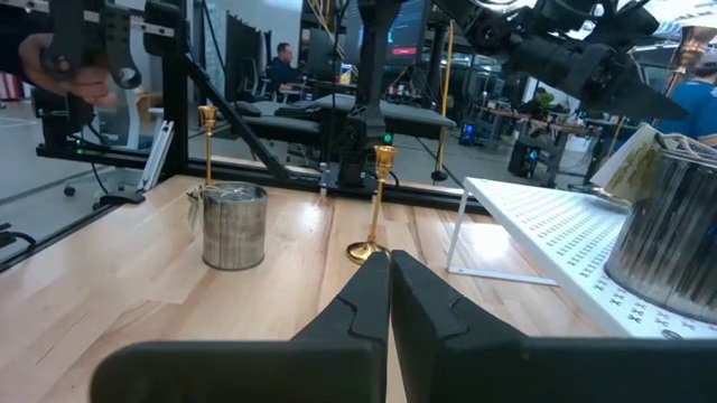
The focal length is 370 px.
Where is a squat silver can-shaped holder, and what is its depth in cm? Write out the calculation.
Location: (232, 199)
Endpoints: (234, 183), (234, 270)
Apparent size = 270 - 183 = 87 px
Physical size: about 10.7 cm
Distance from the camera = focal length * physical size / apparent size = 370 * 10.7 / 87 = 45.5 cm
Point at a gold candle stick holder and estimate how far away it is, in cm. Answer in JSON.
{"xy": [360, 250], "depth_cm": 52.7}
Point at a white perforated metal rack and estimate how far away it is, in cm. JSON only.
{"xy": [564, 224], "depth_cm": 35.9}
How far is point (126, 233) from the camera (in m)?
0.498
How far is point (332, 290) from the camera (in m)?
0.435
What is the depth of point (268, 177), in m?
0.768
